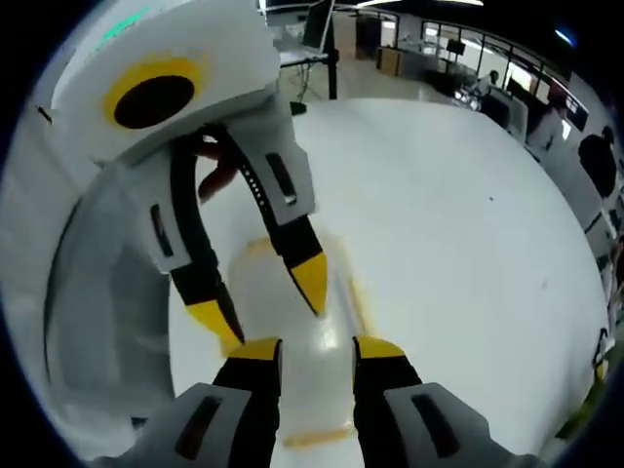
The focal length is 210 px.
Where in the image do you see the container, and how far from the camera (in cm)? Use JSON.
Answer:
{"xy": [292, 322], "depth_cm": 21.3}

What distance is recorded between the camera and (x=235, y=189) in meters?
0.335

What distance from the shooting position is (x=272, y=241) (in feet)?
0.352

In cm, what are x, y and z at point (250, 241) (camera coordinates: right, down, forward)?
(-8.9, 0.3, 27.4)

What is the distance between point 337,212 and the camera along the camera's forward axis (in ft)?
0.962

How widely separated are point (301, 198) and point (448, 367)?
242mm

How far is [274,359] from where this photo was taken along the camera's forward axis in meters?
0.079

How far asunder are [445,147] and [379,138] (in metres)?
0.174

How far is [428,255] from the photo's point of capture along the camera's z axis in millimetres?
246

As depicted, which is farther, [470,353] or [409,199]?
[409,199]

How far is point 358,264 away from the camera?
0.247 m

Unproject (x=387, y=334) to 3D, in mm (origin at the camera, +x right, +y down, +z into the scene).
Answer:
(79, 104, 198)

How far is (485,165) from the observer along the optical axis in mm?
366

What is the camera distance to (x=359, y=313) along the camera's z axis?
215 millimetres

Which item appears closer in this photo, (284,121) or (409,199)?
(284,121)

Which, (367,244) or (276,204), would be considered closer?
(276,204)

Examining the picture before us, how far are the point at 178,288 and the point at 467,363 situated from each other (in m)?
0.294

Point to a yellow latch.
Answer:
(317, 437)

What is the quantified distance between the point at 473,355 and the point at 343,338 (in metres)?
0.172
